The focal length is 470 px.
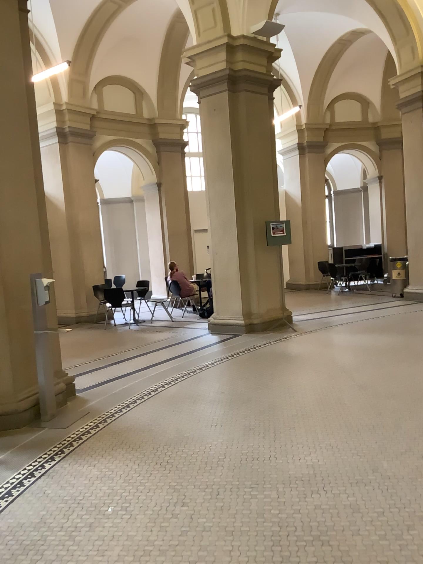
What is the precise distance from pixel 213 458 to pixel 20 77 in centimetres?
381

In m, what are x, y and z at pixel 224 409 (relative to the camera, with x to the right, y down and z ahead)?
(0.11, 1.15, 4.17)

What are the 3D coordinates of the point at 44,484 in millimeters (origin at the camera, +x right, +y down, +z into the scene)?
(-1092, 1326, 3045)

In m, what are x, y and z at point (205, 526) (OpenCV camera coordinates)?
(-0.04, 1.30, 2.47)

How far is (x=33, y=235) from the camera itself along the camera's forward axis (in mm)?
4449

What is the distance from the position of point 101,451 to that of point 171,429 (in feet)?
1.96

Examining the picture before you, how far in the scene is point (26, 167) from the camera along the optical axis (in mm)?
4395

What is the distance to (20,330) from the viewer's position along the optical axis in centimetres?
427

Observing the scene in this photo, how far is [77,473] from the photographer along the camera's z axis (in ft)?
10.4

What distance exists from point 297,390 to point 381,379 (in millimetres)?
870

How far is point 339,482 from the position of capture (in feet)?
9.18

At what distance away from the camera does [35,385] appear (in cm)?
428

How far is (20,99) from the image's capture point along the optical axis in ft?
14.3

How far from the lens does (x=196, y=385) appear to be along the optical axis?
4.94m

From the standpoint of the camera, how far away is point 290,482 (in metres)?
2.84

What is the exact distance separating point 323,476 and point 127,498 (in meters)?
1.20

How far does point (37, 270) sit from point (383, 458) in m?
3.33
